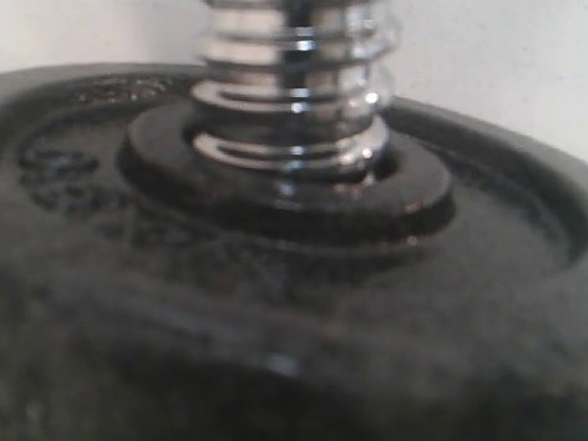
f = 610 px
I'd like the distance from the camera to point x=29, y=42. Report lengths in cm. Format: JSON
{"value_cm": 10.8}
I'd like the distance from the camera to point x=548, y=9. Report lengths in cm. Format: JSON
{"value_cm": 12.7}
I'd like the distance from the camera to point x=80, y=35. Report lengths in cm. Format: JSON
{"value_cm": 11.0}
I'd like the distance from the camera to point x=171, y=39. Report lengths in cm. Format: JSON
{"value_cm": 11.5}
I'd like the distance from the camera to point x=536, y=112. Report lengths in cm. Format: JSON
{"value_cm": 13.7}
I'd like the distance from the camera to point x=407, y=89. Report lengths in cm. Format: JSON
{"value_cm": 12.8}
